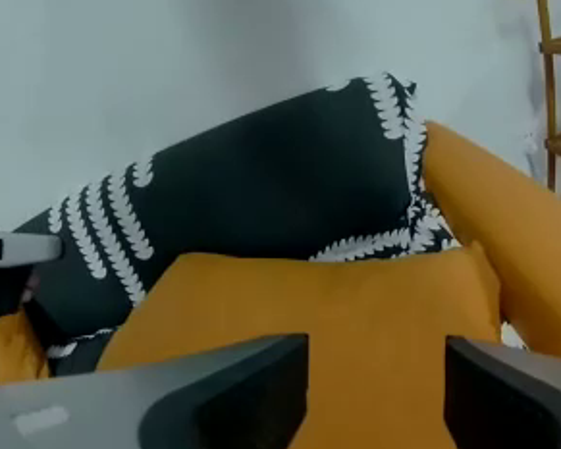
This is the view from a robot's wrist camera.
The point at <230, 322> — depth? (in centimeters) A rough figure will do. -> Approximately 35 cm.
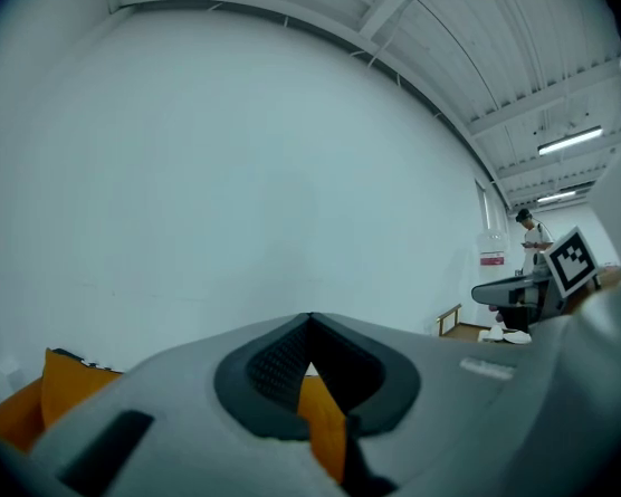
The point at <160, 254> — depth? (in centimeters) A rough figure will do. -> Approximately 41 cm.
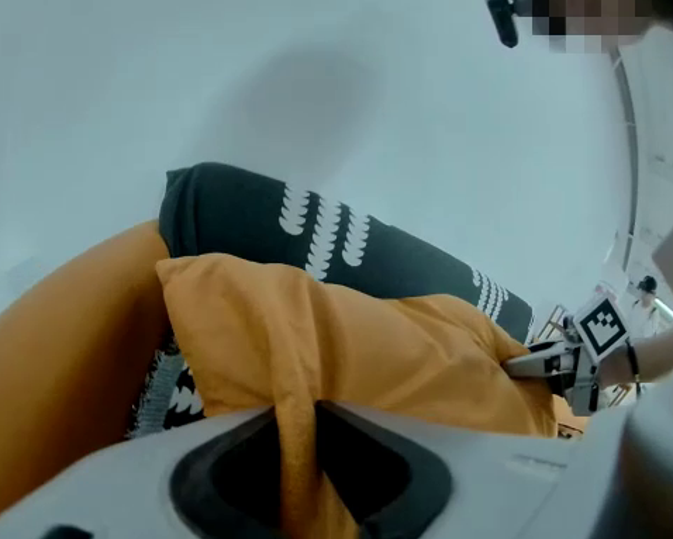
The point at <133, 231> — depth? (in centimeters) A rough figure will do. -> Approximately 21 cm.
